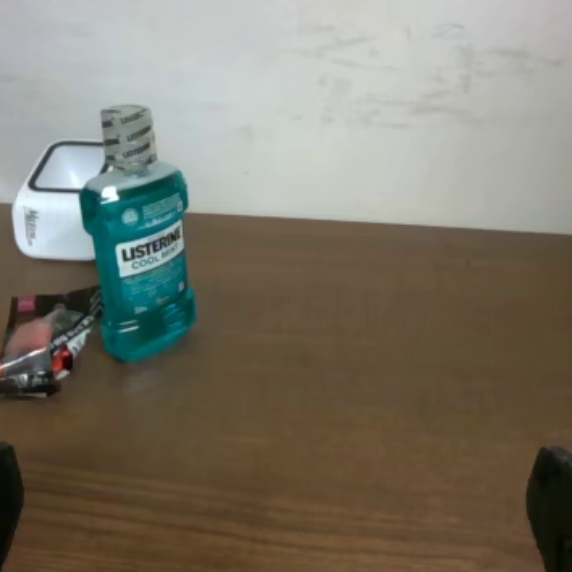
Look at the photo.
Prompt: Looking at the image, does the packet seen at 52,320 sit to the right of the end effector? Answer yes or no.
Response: No.

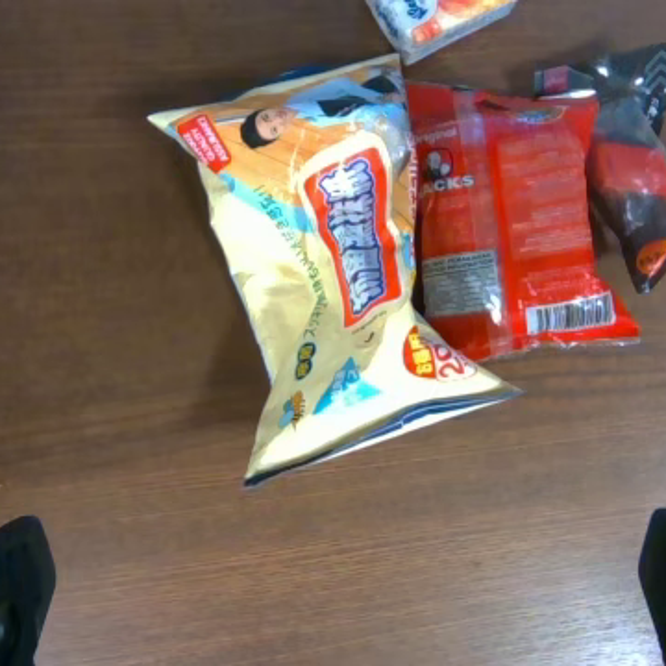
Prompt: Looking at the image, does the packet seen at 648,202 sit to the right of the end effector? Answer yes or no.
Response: Yes.

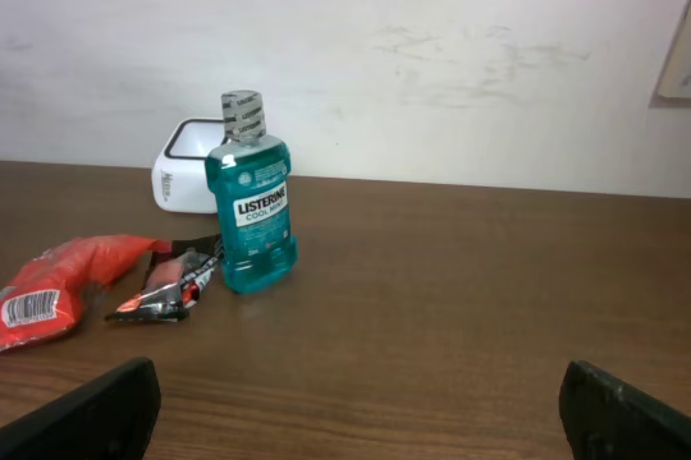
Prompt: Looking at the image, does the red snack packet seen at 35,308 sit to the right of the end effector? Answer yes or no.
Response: No.

